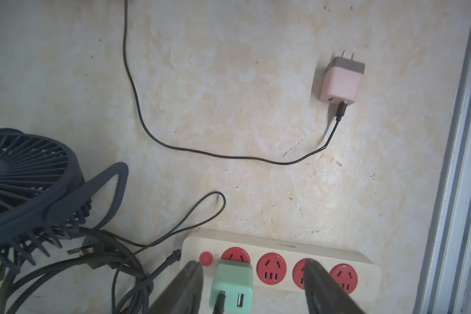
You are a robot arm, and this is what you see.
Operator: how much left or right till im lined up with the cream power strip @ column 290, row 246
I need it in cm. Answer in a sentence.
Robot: The sideways correction needed to align the end effector with the cream power strip @ column 290, row 246 is 5.5 cm to the right.
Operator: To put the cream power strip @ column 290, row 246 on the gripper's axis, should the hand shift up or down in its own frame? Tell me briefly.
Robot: Shift down.
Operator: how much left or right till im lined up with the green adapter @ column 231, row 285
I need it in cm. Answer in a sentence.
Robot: The sideways correction needed to align the end effector with the green adapter @ column 231, row 285 is 1.5 cm to the left.
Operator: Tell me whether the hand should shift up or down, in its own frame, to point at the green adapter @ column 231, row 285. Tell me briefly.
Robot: The gripper should go down.
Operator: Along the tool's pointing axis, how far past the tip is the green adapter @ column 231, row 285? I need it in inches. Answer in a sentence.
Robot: The fingertips would draw level with the green adapter @ column 231, row 285 after a forward move of 1.5 in.
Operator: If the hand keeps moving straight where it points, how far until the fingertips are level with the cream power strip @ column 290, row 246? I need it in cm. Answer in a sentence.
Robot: Projected onto the approach axis, the distance from the fingertips to the cream power strip @ column 290, row 246 comes to 9.7 cm.
